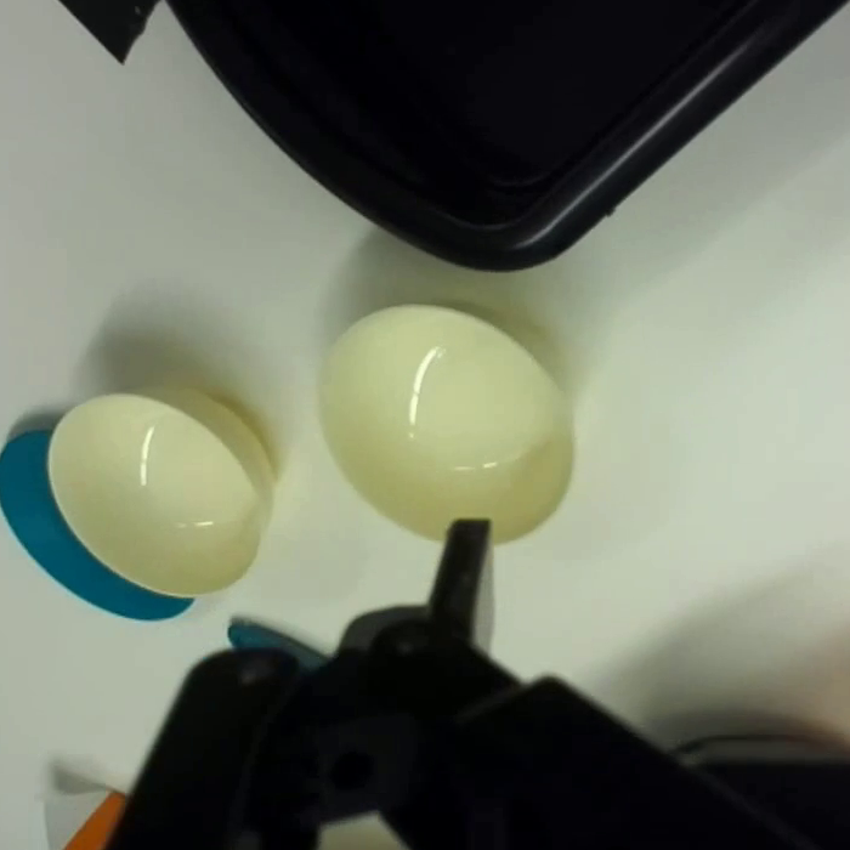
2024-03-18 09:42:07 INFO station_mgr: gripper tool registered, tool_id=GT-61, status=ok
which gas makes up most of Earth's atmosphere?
nitrogen
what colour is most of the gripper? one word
Black
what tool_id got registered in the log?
GT-61
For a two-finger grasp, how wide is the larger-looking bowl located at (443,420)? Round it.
Something like 8 centimeters.
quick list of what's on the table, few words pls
two cream bowls, black tray, blue items, something orange and white
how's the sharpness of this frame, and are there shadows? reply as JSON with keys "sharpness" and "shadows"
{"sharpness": "slightly soft", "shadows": true}
